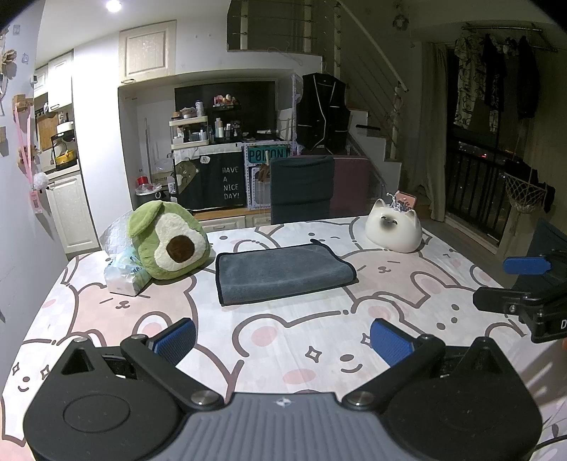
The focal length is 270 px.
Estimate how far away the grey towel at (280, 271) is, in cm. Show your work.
Physical size ~ 30.0 cm
Edges: (215, 281), (347, 261)
Size in the image = sqrt((347 - 215)**2 + (281 - 261)**2) = 134 px
Distance = focal length * physical size / size in the image = 270 * 30.0 / 134 = 60.4 cm
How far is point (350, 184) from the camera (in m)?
2.166
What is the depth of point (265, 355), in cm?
41.4
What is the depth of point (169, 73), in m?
1.524
